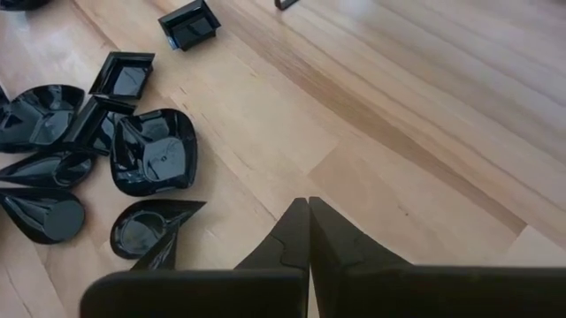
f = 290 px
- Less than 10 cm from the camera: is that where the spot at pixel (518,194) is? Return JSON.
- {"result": false}
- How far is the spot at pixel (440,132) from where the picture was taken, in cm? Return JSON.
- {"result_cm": 26}
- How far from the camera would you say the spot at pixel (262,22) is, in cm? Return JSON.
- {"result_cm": 35}
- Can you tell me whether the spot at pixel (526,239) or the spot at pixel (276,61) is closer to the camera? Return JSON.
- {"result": "spot at pixel (526,239)"}
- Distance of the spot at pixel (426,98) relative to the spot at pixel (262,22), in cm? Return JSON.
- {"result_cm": 21}
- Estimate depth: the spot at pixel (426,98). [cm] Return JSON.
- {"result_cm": 28}
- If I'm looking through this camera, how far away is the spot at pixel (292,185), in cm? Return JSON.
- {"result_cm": 26}
